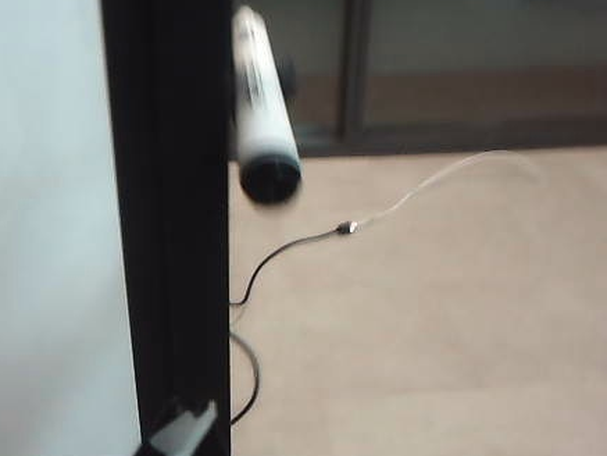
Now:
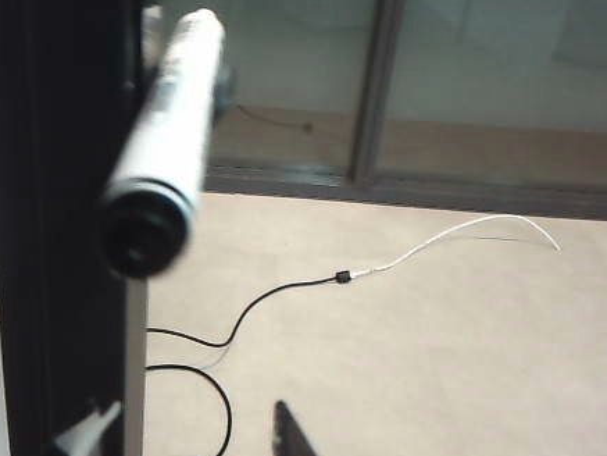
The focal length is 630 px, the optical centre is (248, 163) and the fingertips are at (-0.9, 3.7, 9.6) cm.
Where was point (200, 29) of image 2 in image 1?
[256, 29]
